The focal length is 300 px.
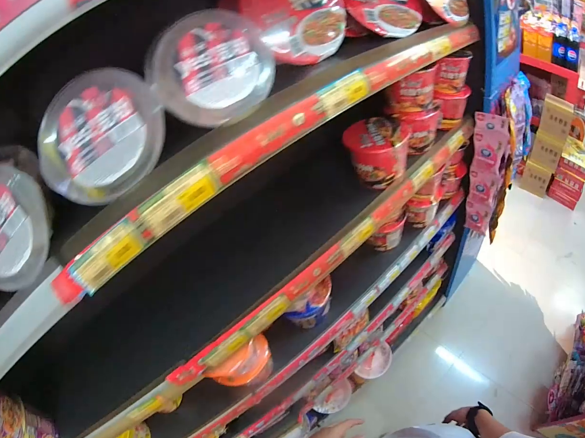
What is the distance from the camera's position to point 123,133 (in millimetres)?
263

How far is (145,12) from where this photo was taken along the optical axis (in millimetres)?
424

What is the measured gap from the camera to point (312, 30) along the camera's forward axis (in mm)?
397

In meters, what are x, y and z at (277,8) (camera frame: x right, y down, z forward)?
(-0.025, -0.315, 0.358)

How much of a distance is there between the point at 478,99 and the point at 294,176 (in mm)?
549

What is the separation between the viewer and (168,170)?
0.273 m

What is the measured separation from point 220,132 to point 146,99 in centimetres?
9.2

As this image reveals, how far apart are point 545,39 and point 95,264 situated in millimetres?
2381

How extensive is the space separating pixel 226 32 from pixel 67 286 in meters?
0.325

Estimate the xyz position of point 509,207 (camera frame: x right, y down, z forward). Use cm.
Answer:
(154.4, -8.2, 168.8)

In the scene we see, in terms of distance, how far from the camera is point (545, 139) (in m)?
1.396

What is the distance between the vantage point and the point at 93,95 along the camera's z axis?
0.231 meters

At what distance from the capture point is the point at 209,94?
291 mm

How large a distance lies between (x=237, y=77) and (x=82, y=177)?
20.3 cm

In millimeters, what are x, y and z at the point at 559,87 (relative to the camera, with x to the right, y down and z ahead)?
(1950, -977, 1314)

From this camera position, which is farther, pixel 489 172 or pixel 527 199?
pixel 527 199

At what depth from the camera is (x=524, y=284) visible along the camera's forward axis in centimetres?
131.4

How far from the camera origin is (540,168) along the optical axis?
5.081 ft

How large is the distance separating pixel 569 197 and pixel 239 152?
2338 mm
